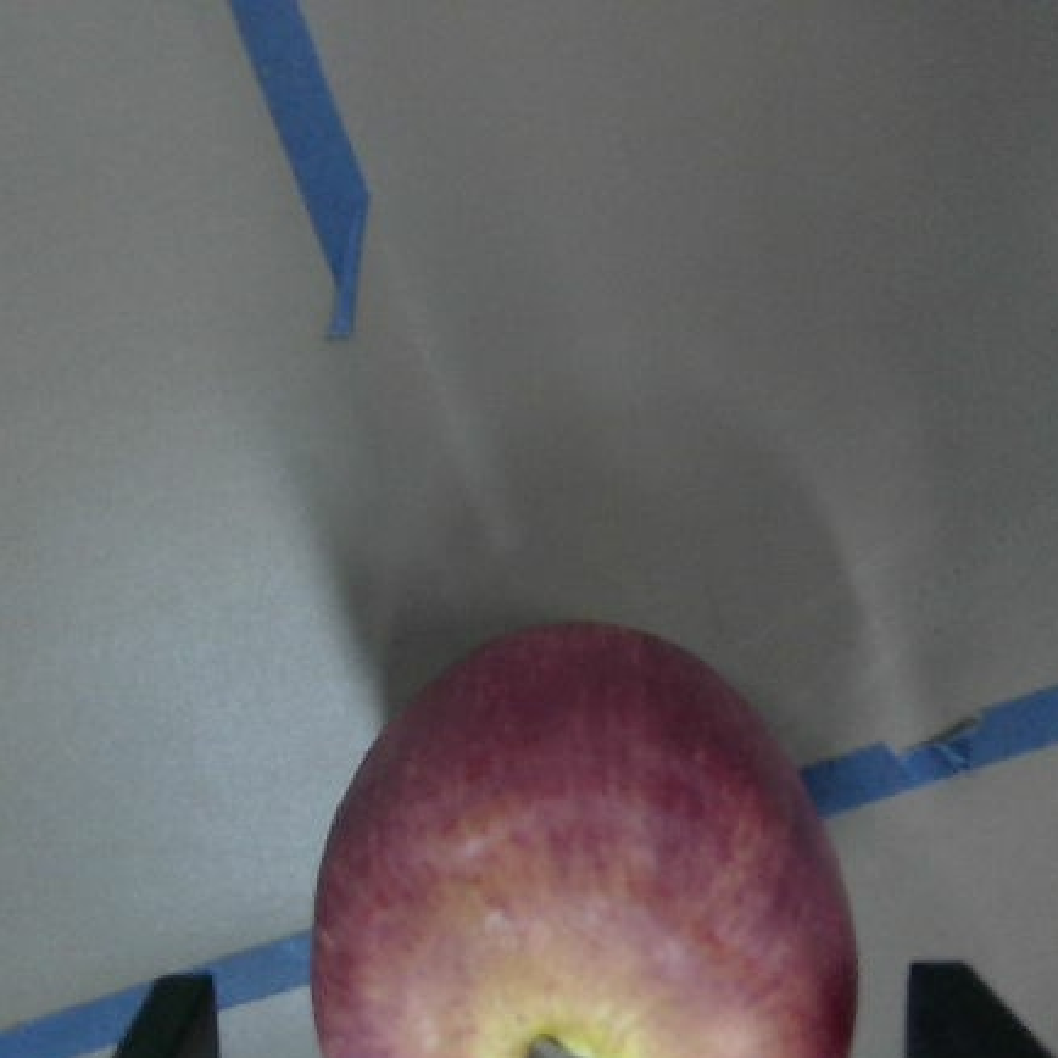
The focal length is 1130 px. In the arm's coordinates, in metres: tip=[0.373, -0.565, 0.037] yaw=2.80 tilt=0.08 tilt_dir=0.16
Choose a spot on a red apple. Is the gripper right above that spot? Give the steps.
Red apple: pixel (588, 939)
Going straight down, the gripper lands at: (554, 993)
Offset right in the picture ~ 0.004 m
Offset up in the picture ~ 0.022 m
Picture right, in the arm's axes = (cos(yaw), sin(yaw)) = (cos(2.80), sin(2.80)) = (-0.942, 0.335)
Picture up, in the arm's axes = (-sin(yaw), cos(yaw)) = (-0.335, -0.942)
Move = offset right * picture right + offset up * picture up = 0.004 * (-0.942, 0.335) + 0.022 * (-0.335, -0.942) = (-0.011, -0.019) m
Goal = tip + move = (0.373, -0.565) + (-0.011, -0.019) = (0.362, -0.584) m
Length of the move = sqrt((-0.011)**2 + (-0.019)**2) = 0.022 m
Lined up (within 0.02 m)? 0.022 >= 0.02, so no
